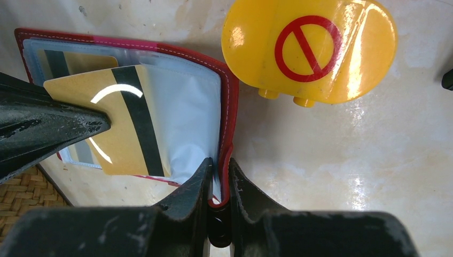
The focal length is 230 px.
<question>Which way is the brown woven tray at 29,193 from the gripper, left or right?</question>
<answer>Left, I think.</answer>
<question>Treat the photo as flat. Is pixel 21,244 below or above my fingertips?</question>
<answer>In the photo, pixel 21,244 is below the fingertips.</answer>
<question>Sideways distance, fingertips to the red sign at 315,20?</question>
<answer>It comes to 35mm to the right.</answer>
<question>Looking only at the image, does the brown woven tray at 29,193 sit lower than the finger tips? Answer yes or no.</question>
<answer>Yes.</answer>
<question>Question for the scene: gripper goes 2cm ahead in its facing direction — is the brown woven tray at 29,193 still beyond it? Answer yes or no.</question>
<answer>No</answer>
